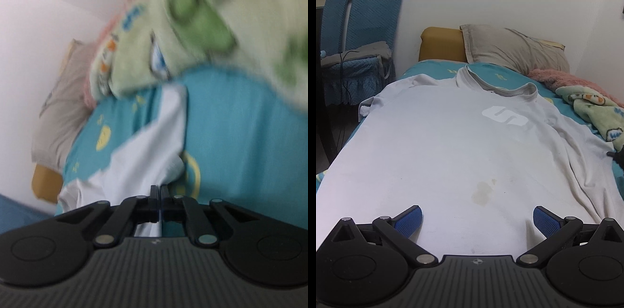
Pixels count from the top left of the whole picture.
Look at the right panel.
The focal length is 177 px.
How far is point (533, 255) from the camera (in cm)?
6.3
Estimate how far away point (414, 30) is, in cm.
78.3
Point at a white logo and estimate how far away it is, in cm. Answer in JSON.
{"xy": [505, 116], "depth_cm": 33.8}
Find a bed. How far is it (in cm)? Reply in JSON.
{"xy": [434, 67], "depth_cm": 57.8}
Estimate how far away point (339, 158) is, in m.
0.177
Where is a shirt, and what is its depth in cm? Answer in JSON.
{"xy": [453, 147], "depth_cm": 23.4}
